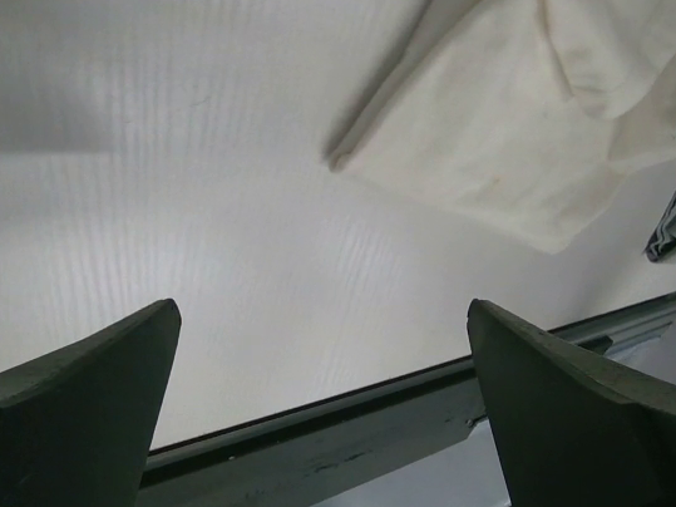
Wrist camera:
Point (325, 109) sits 204 mm from the camera.
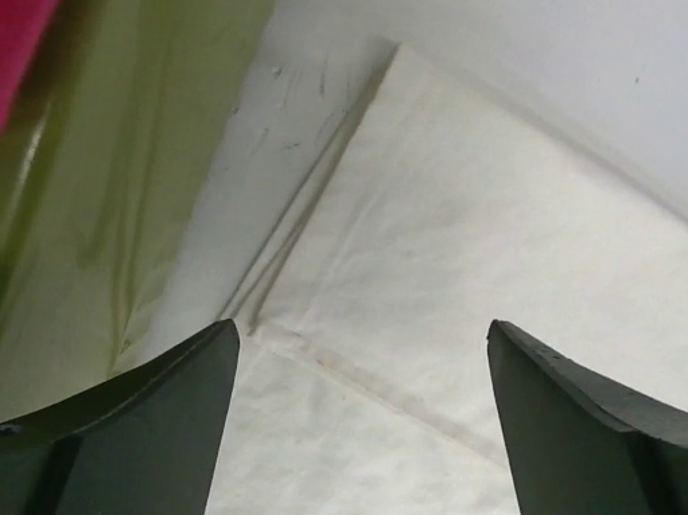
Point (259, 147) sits 225 mm from the camera.
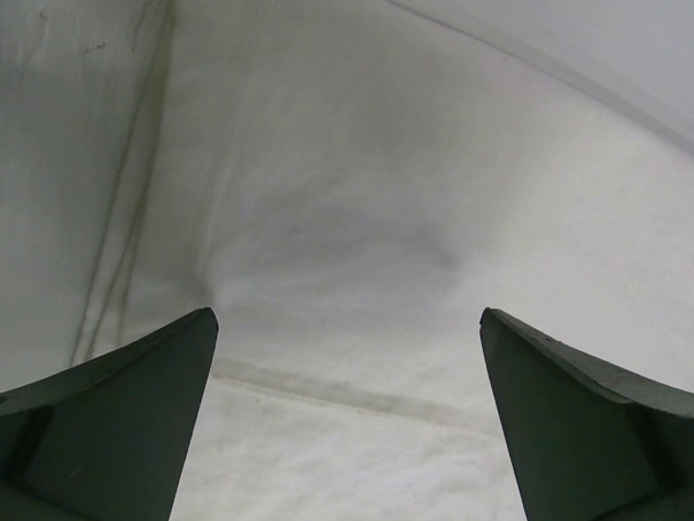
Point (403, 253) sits 163 mm from the camera.
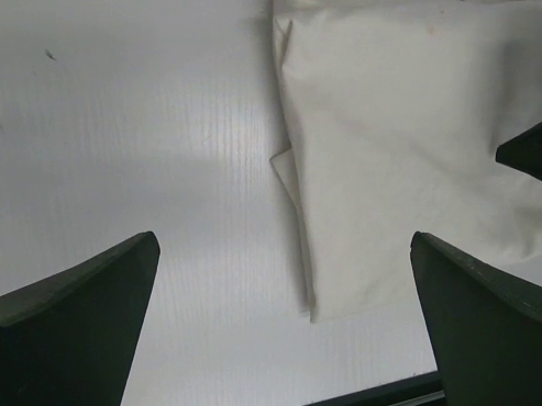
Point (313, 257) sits 301 mm from the camera.
